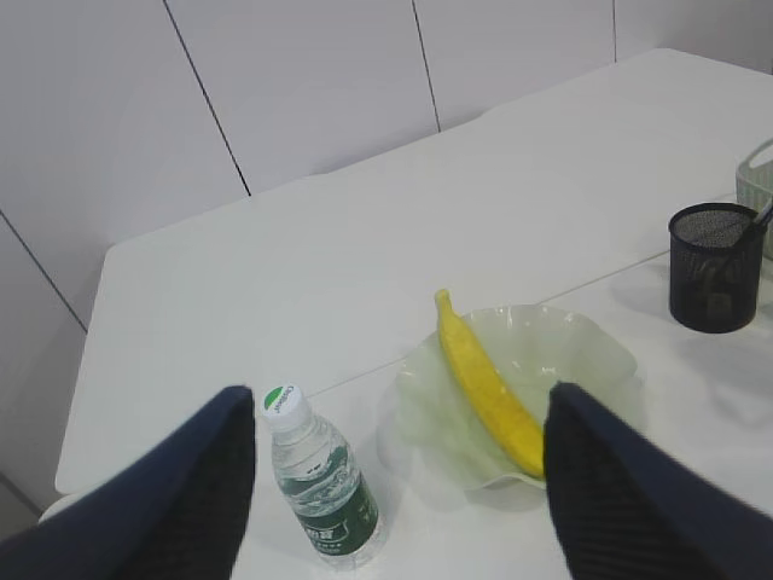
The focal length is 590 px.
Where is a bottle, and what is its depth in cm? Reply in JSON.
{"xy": [323, 486], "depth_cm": 42.7}
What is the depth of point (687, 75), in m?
1.091
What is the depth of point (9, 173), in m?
0.993
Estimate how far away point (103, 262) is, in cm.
112.5
